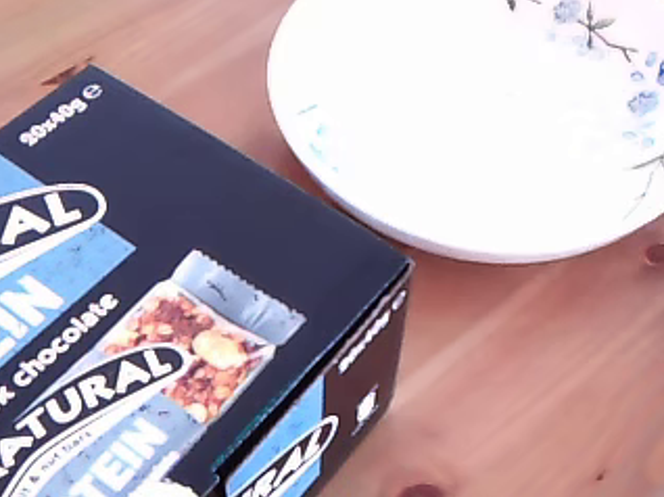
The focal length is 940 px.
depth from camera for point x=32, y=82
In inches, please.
18.3
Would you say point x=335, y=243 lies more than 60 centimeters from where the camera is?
no
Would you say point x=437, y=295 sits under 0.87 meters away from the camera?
yes
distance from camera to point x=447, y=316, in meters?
0.390
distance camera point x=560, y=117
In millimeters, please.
446
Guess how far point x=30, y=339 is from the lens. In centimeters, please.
27.0
